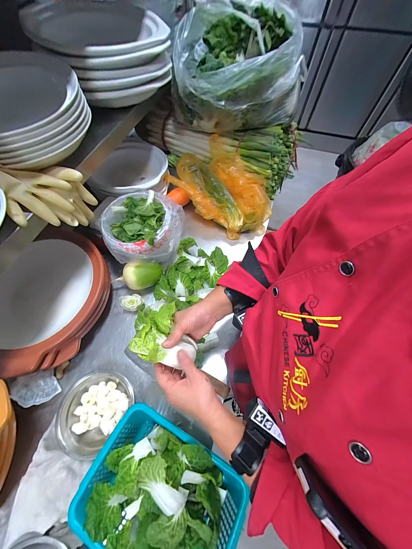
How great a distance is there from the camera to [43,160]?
0.439 meters

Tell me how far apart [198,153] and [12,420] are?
1063mm

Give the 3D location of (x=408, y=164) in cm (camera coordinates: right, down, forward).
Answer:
(17.4, -9.4, 17.8)

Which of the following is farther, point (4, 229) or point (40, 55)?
point (40, 55)

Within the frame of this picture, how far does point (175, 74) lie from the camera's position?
26.77 inches

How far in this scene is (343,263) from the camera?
7.69 inches

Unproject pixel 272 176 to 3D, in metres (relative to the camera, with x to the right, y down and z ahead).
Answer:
(0.269, -0.396, 0.835)

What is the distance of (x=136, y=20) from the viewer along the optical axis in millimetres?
611

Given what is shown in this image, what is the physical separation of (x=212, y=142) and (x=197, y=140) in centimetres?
7.1

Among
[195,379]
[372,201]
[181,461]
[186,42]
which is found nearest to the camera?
[372,201]

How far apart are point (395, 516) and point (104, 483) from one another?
1.691 ft

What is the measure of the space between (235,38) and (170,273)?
891 mm

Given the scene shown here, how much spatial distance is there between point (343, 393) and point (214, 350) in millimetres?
473

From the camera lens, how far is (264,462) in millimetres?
287

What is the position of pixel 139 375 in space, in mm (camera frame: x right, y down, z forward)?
(-186, 283, 578)

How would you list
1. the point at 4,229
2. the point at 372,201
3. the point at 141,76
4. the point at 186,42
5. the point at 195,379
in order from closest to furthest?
the point at 372,201 → the point at 195,379 → the point at 4,229 → the point at 141,76 → the point at 186,42

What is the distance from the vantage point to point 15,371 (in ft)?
1.555

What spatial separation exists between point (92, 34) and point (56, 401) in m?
1.064

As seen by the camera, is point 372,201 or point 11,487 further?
point 11,487

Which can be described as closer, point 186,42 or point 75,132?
point 75,132

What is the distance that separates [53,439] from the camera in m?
0.473

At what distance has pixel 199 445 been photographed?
420mm

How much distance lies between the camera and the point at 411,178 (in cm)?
17.6
